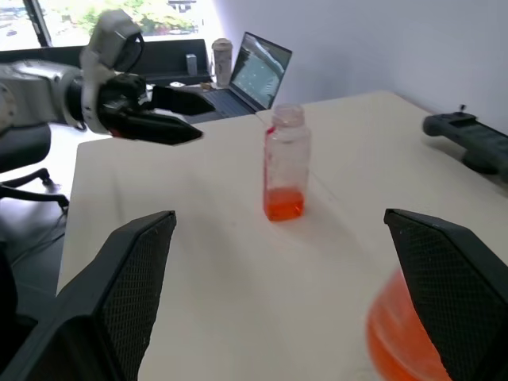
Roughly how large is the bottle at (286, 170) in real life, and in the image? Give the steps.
True span ≈ 15.4 cm
Edge pixels: (284, 219), (289, 104)
Apparent span = √((289 - 284)² + (219 - 104)²) = 115 px
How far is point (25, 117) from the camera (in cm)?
34.7
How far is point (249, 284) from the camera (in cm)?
36.0
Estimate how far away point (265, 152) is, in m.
0.370
